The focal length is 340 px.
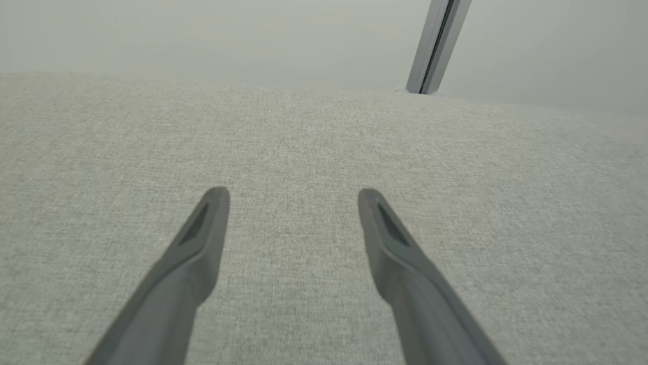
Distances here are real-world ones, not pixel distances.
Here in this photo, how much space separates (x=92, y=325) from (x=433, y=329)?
137mm

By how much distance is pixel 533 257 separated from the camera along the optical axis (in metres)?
0.19

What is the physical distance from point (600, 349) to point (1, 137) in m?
0.37

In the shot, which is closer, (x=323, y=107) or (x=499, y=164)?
(x=499, y=164)

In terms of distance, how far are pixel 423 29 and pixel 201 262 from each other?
62.4 cm

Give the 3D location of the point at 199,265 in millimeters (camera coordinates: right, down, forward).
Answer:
(-29, 19, 78)

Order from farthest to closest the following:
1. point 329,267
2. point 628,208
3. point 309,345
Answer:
point 628,208
point 329,267
point 309,345

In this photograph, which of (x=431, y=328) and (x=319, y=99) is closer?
(x=431, y=328)

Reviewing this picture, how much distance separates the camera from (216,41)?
0.60 m

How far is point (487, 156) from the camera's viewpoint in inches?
10.15

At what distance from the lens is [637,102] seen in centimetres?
68.5

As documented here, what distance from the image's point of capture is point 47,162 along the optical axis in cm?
20.5

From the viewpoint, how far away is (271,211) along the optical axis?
0.625 feet

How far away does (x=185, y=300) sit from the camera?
7.3 centimetres

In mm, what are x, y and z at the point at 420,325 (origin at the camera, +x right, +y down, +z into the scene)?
(18, 28, 67)

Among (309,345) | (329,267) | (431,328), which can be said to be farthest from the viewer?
(329,267)

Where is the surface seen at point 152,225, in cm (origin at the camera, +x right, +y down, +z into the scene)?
(-9.0, 2.3, 17.5)

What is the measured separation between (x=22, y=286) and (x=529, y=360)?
0.724 ft

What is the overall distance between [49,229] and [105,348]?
0.483ft

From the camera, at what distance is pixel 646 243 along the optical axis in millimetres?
206

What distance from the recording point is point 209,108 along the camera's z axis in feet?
0.93

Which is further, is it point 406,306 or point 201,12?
point 201,12

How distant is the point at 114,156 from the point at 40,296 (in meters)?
0.10
